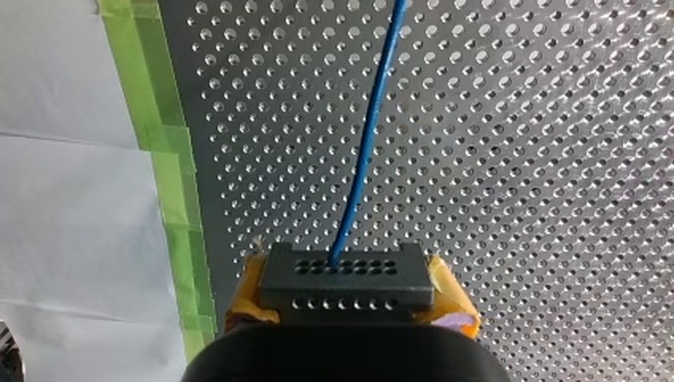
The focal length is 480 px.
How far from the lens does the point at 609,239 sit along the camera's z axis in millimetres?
452

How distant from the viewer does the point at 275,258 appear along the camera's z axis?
0.405ft

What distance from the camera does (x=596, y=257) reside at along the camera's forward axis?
1.524 feet

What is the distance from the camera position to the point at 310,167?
1.463ft

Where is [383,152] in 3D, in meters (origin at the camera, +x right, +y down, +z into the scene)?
(0.040, -0.047, 0.428)

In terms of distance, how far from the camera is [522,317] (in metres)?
0.513

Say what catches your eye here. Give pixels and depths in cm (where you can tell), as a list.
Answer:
- blue cable (366, 136)
- connector (345, 280): 11.4 cm

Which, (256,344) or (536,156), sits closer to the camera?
(256,344)

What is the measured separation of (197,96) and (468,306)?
1.180ft

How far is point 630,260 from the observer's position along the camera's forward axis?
0.461 metres

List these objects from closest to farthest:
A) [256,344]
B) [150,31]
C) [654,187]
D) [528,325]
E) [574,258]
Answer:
[256,344] → [150,31] → [654,187] → [574,258] → [528,325]

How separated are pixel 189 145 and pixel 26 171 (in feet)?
0.600

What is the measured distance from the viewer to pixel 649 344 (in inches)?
20.26

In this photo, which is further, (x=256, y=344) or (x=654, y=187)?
(x=654, y=187)

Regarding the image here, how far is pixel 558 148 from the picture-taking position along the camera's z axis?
41.0 centimetres

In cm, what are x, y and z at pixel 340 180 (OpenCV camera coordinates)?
(0.2, -2.2, 44.8)

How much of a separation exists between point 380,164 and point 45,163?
0.331 metres

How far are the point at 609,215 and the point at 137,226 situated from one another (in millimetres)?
463
